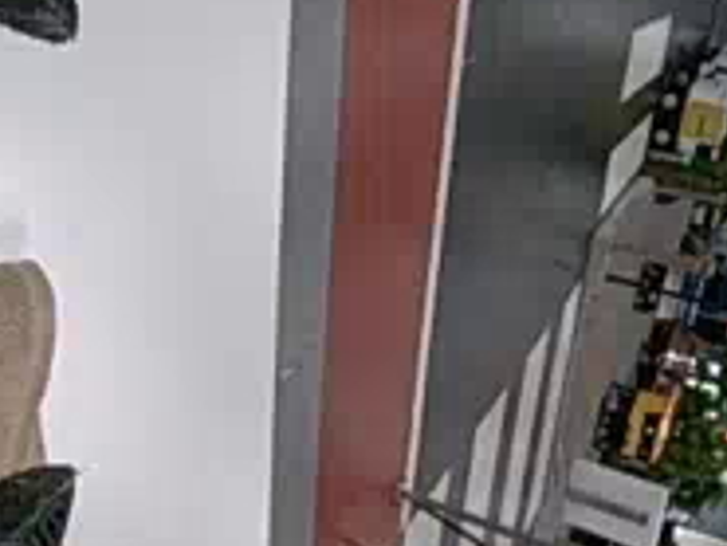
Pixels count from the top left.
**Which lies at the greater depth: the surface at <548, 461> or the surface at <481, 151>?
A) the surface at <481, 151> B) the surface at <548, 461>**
B

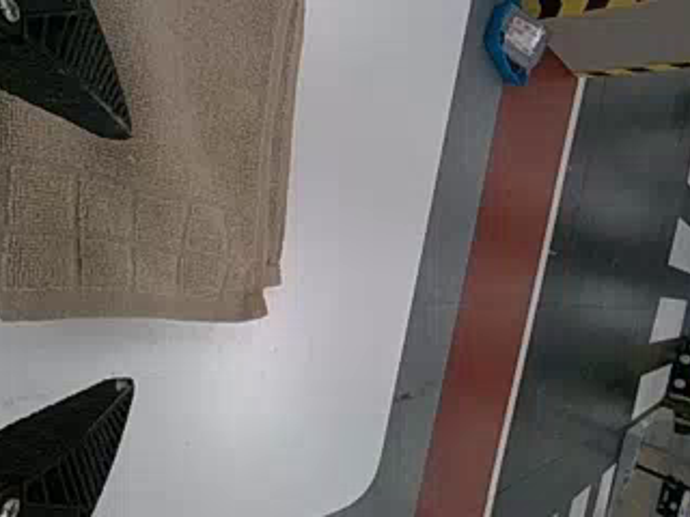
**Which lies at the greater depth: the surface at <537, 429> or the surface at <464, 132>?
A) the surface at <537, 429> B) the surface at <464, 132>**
A

